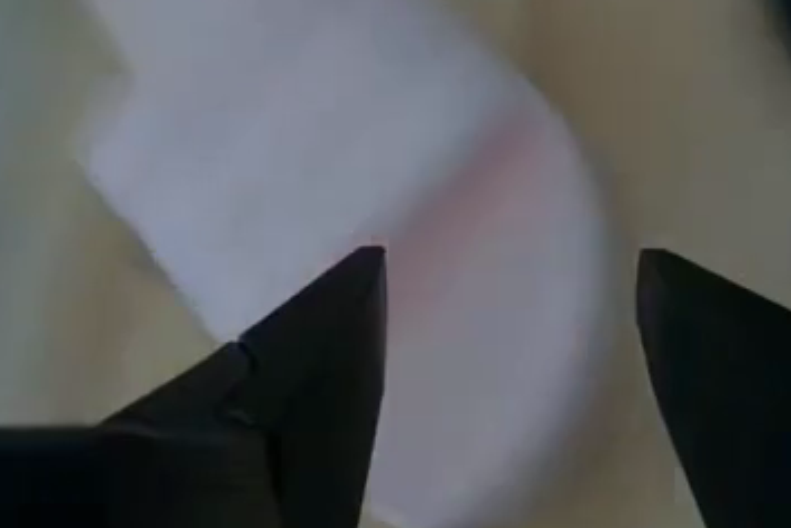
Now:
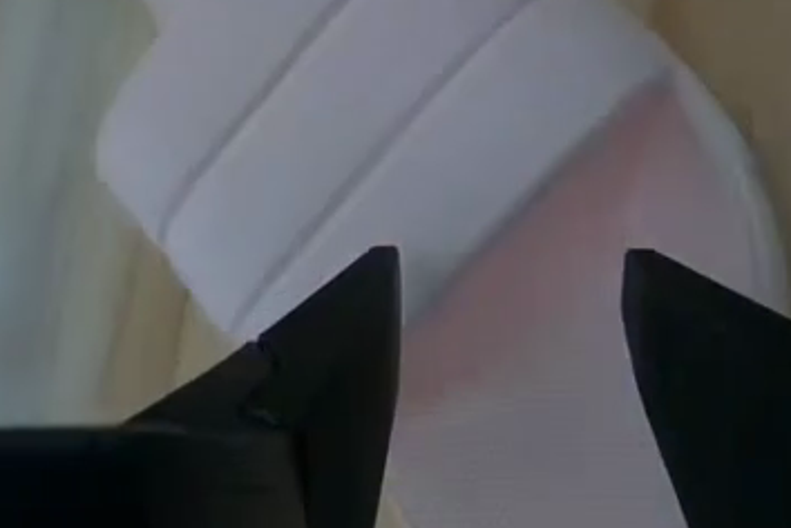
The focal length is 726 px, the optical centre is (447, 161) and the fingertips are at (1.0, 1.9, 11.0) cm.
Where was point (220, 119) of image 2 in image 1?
[194, 132]
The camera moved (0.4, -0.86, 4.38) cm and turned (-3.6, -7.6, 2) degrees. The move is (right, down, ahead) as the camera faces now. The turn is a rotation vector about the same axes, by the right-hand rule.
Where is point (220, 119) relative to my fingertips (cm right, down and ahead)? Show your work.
Match in image 1: (194, 132)
Lens distortion: small
Without the rotation = (194, 132) rotated by (3.6, 7.6, -2) degrees = (295, 95)
Parallax in x = 295 - 220 = 75 px
Pixels from centre = 295 - 447 = -152 px
Depth = (focal length * move right - pixels from centre * move ahead) / parallax = (726 * 0.4 - (-152) * 4.38) / 75 = (290.4 - (-665.76)) / 75 = 956.16 / 75 = 12.7 cm
Right of the camera = (x - centre x) * depth / focal length = (220 - 447) * 12.7 / 726 = -4.0 cm
Down from the camera = (y - centre y) * depth / focal length = (119 - 161) * 12.7 / 726 = -0.7 cm
Offset = (right, down, depth) - fingertips = (-4.0, -0.7, 12.7) - (1.0, 1.9, 11.0) = (-5.0, -2.6, 1.7) cm
If I closed now, would that point be between the fingertips? no
